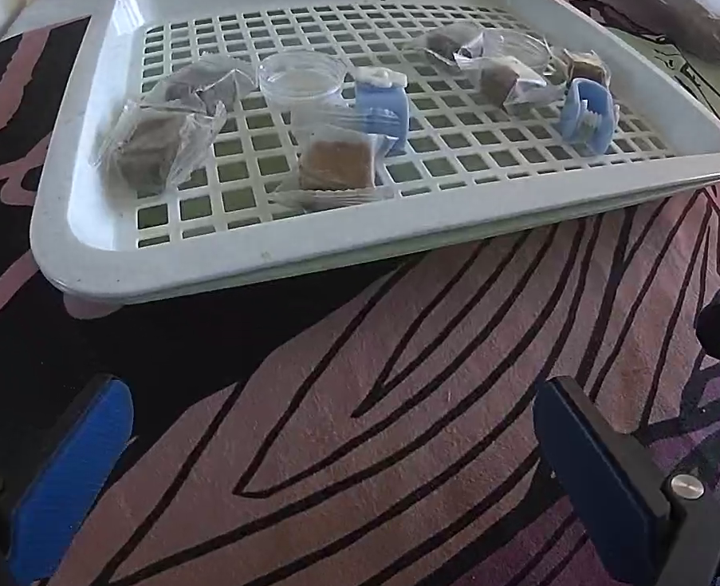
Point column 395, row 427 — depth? Somewhere near 0.136 m.
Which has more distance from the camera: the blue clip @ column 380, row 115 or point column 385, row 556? I'd go with the blue clip @ column 380, row 115.
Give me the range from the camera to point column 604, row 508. I'd say 0.078 m.
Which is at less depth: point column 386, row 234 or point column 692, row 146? Point column 386, row 234, I think.
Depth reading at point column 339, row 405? That's 0.139 m.
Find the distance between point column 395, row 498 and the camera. Around 0.123 m.
